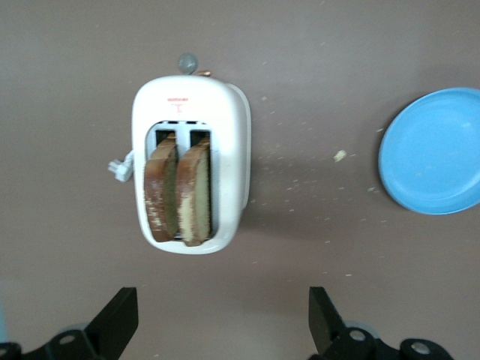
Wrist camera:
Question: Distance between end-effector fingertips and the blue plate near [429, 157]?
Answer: 448 millimeters

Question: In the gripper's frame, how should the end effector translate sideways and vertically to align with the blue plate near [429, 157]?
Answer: right by 313 millimeters and up by 76 millimeters

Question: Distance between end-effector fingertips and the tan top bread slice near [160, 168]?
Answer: 167 millimeters

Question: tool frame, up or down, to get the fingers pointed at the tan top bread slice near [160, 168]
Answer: up

